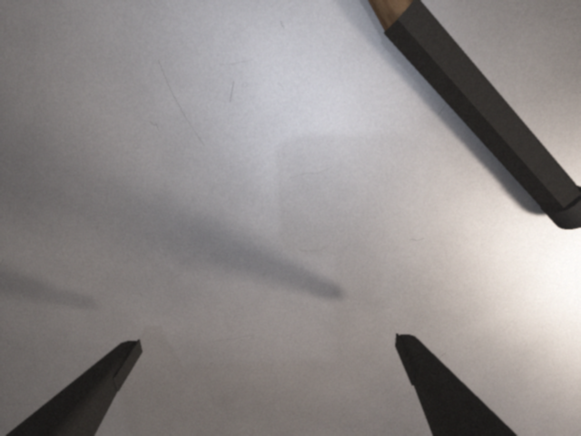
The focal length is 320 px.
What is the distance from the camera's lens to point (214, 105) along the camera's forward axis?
0.296ft

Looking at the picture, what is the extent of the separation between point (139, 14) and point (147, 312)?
3.58 inches

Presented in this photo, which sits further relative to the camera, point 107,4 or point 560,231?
point 560,231

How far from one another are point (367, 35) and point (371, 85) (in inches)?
0.49

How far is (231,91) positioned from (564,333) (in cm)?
14.0

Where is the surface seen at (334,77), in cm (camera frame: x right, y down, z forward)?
(1.2, -3.8, 8.8)

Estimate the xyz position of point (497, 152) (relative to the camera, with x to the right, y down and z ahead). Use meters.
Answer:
(0.057, -0.018, 0.088)

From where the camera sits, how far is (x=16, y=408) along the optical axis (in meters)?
0.125

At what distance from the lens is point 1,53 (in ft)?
0.282

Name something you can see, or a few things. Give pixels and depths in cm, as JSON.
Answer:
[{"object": "pencil", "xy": [480, 107], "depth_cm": 8.1}]

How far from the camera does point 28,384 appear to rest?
12.2 cm

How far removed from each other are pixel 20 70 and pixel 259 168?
6.9cm

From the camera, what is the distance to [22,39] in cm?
8.5

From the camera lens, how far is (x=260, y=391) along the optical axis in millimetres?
123

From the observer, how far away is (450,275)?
0.108 m

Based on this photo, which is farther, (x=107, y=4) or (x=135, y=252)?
(x=135, y=252)

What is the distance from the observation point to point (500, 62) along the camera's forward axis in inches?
3.43
